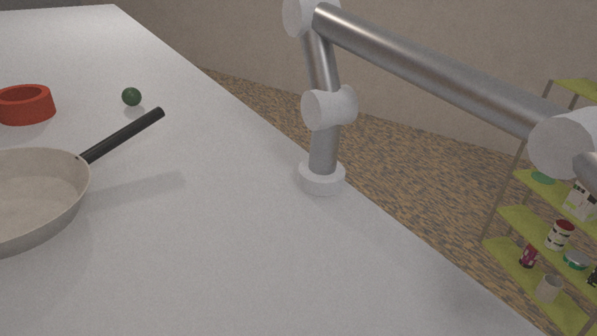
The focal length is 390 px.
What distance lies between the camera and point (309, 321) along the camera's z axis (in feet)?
1.490

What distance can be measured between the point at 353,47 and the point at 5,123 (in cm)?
71.8

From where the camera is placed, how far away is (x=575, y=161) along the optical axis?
360 millimetres

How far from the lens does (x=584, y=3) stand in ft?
6.739

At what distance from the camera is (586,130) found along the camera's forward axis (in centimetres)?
34.8

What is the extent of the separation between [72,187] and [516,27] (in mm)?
2459

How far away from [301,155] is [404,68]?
324 millimetres

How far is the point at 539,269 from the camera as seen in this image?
5.720 feet

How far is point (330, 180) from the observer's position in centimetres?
63.4

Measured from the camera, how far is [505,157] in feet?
8.432

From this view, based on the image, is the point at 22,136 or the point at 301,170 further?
the point at 22,136

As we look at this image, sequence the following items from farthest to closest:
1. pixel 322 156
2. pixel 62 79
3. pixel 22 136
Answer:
pixel 62 79, pixel 22 136, pixel 322 156

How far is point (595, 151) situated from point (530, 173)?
4.871 feet

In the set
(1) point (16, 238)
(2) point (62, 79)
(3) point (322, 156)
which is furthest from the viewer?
(2) point (62, 79)

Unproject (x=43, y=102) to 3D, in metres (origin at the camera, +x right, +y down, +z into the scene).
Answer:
(-0.524, -0.135, 0.795)

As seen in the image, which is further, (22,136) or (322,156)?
(22,136)

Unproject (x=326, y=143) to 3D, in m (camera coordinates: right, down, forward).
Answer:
(0.044, -0.038, 0.610)

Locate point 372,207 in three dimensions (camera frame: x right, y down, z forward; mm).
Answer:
(121, 65, 636)

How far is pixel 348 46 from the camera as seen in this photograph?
528 mm

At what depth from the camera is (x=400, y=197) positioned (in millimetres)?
2141

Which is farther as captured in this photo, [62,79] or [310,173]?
[62,79]

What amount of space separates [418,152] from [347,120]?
2.090 m

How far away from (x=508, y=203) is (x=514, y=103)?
200.4 cm
